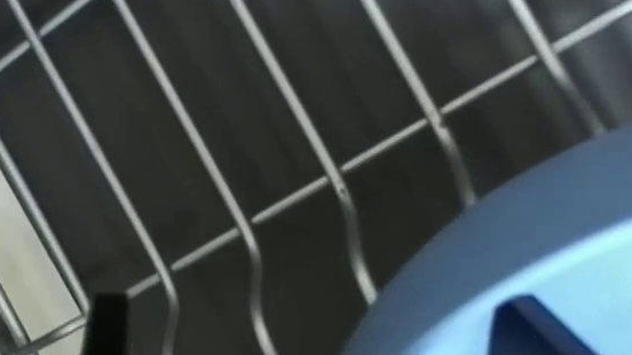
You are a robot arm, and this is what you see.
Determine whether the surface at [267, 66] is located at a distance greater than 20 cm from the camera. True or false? True
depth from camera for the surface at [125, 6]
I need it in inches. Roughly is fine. Around 10 in
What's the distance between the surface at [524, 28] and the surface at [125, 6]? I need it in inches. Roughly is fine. Around 4 in
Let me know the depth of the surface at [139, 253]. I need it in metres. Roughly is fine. Around 0.26 m
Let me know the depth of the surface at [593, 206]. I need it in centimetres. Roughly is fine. Around 12 cm
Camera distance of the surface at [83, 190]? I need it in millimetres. Around 266 mm
